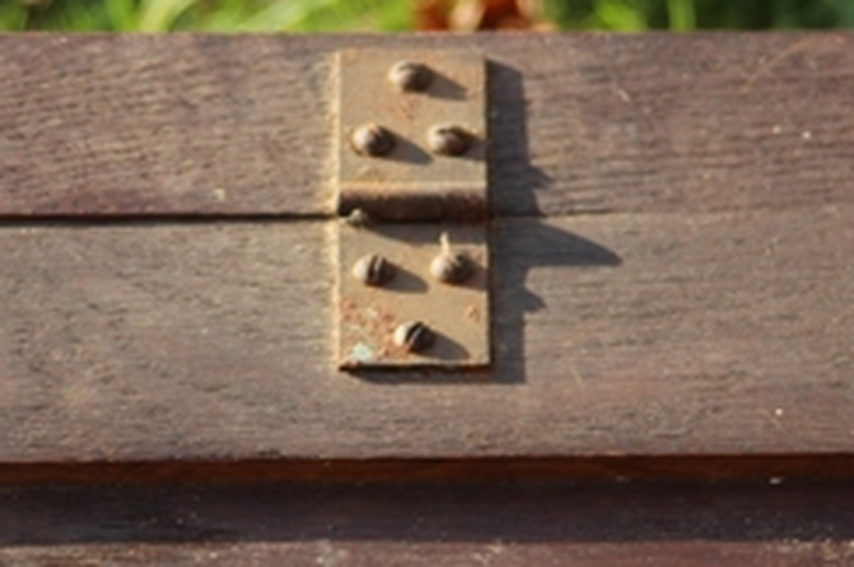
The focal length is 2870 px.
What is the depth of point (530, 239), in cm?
48.3
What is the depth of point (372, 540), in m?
0.478
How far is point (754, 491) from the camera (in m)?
0.480
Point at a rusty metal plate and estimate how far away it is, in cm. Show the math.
Location: (411, 134)
Edges: (400, 50), (425, 218)
Size in pixels = sqrt((425 - 400)^2 + (218 - 50)^2) = 170 px
Real size: about 2.9 cm
Distance from the camera = focal length * real size / size in pixels = 2870 * 2.9 / 170 = 49.0 cm
